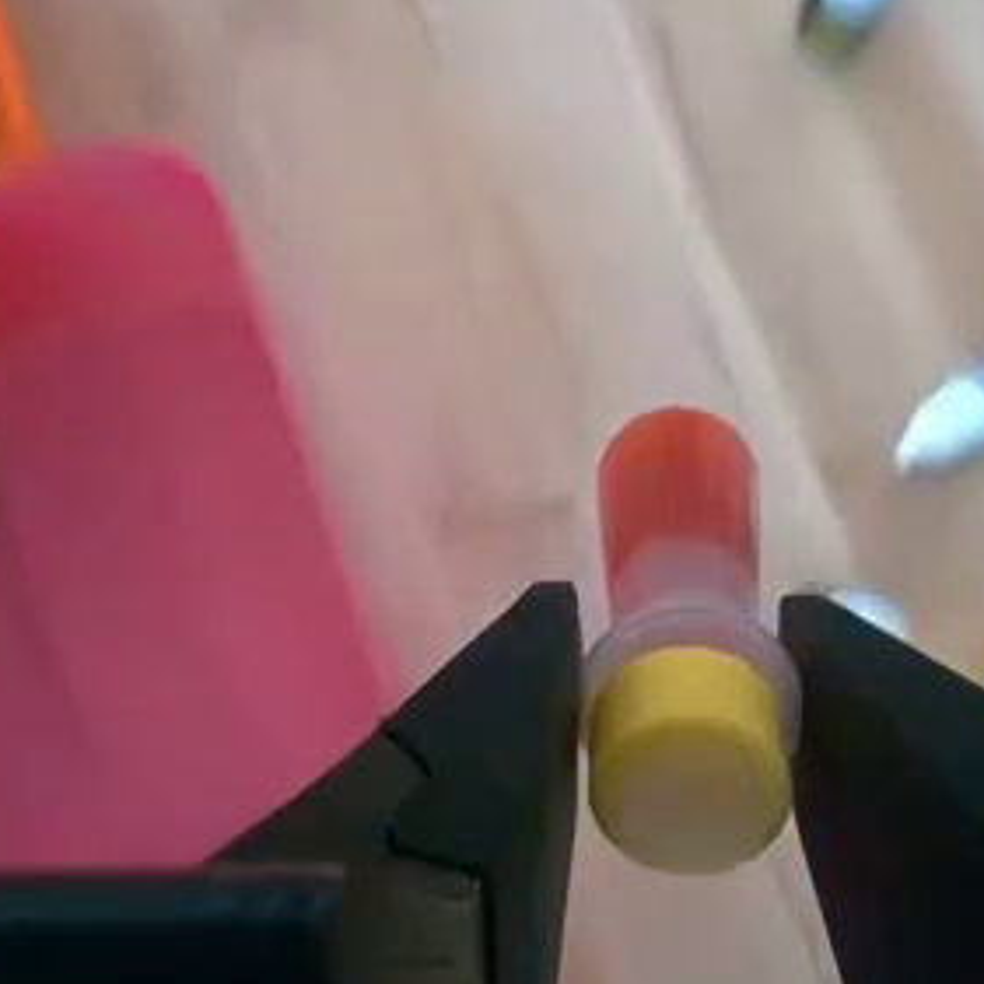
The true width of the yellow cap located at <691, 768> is 1.4cm.
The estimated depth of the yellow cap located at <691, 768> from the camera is 8.4cm.
